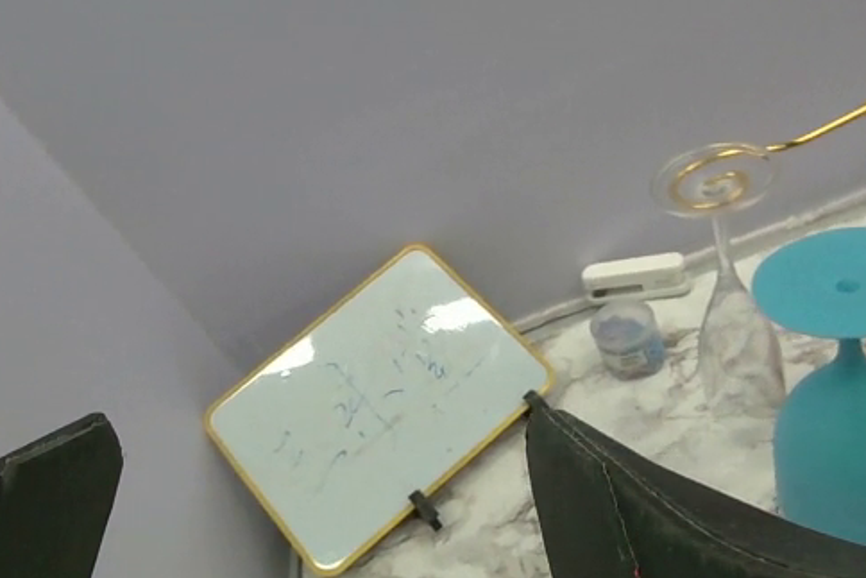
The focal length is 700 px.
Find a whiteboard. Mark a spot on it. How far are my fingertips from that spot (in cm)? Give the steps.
Where the fingertips would meet: pixel (321, 424), depth ~ 14.9 cm
Whiteboard: pixel (376, 399), depth ~ 69.4 cm
Ahead = object depth - fingertip depth = 69.4 - 14.9 = 54.5 cm
Right of the fingertips ~ 2.8 cm
Down from the fingertips ~ 4.4 cm
Total distance = sqrt(ahead**2 + right**2 + down**2) = sqrt(54.5**2 + 2.8**2 + 4.4**2) = 54.7 cm
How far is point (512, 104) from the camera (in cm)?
65.0
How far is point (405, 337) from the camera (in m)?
0.713
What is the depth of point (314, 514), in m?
0.660
